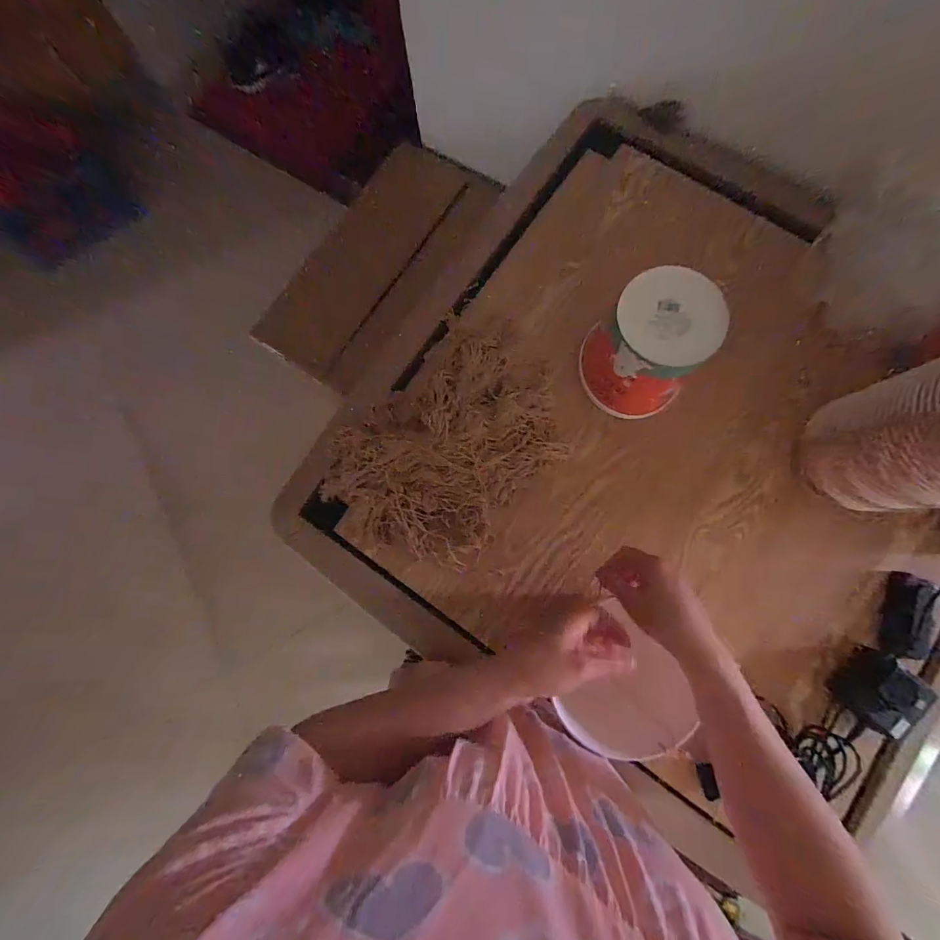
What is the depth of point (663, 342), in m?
0.481
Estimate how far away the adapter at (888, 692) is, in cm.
50.6
